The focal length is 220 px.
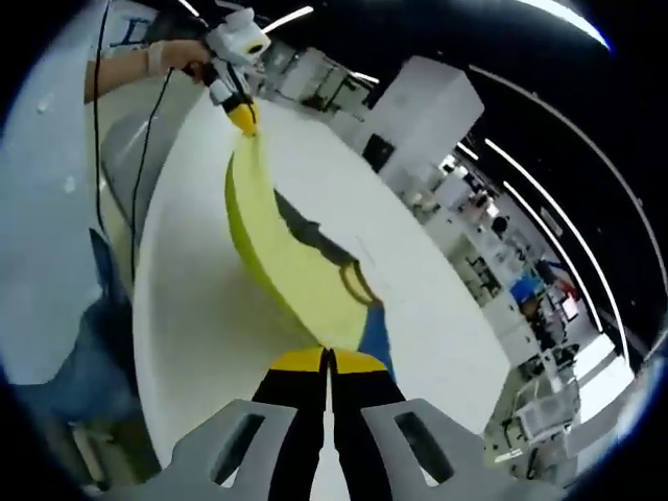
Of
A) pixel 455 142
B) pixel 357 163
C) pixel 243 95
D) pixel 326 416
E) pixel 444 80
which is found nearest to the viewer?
pixel 243 95

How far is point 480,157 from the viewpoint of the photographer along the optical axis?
4.93 meters

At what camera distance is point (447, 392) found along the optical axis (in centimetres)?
40.7

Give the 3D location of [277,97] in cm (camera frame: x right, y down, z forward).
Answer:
(-155.1, -457.8, 529.4)

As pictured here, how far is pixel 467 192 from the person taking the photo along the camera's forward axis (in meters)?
2.17

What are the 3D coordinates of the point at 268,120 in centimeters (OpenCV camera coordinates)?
(-36.0, -78.0, 111.7)

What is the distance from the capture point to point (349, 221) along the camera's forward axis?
2.378 feet

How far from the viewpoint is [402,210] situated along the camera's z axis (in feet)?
3.81

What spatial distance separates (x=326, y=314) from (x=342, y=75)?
7.52 metres

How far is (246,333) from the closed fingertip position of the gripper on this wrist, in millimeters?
232

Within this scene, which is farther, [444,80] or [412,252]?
[444,80]

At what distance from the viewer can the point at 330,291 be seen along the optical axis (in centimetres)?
45.4

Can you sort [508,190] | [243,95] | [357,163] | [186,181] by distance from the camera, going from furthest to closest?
[508,190] → [357,163] → [186,181] → [243,95]

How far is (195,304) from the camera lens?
0.940 ft

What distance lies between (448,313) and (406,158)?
8.891ft

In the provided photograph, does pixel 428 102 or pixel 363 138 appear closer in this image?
pixel 428 102

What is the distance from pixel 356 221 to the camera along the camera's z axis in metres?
0.75

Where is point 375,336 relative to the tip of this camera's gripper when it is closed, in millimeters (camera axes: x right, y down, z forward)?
(82, 119, 296)

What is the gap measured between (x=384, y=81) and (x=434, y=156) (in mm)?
1539

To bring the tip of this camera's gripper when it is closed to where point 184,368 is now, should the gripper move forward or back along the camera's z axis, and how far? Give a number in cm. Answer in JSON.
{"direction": "forward", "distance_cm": 8.7}

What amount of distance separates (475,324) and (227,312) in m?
0.89

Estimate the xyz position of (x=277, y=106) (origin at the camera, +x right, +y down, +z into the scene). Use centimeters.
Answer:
(-44.3, -122.7, 155.3)

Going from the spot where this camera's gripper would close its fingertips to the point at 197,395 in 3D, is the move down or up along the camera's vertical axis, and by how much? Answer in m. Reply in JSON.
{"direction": "down", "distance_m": 0.127}

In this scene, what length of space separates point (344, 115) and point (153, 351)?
2.93 metres

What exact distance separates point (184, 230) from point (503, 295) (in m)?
2.43

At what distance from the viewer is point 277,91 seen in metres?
5.24

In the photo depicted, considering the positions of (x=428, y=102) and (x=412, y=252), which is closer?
(x=412, y=252)
